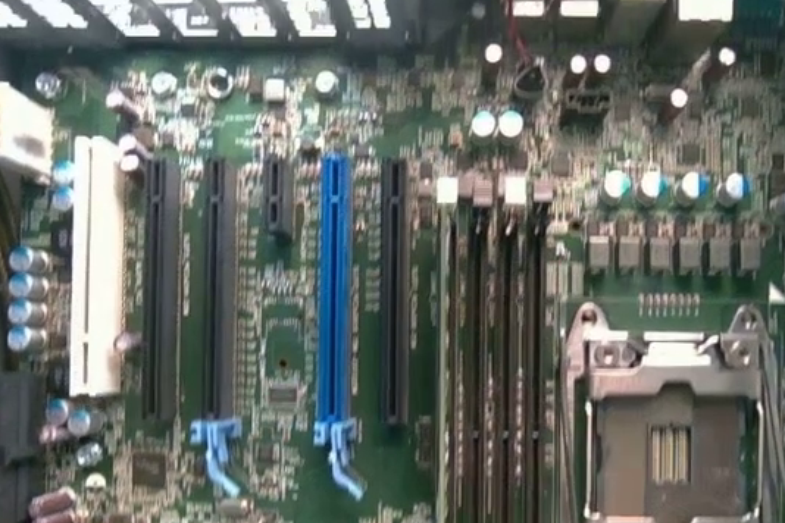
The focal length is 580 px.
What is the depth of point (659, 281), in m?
0.20
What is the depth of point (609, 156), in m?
0.20
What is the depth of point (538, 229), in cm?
19.9
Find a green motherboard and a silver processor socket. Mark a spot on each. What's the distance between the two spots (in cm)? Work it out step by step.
Green motherboard: pixel (280, 475), depth: about 20.5 cm
Silver processor socket: pixel (672, 445), depth: about 20.1 cm
Gap in the image plane: about 13.8 cm
Depth gap = 20.5 - 20.1 = 0.4 cm
Distance = sqrt(gap in the image plane^2 + depth gap^2) = sqrt(13.8^2 + 0.4^2) = 13.8 cm
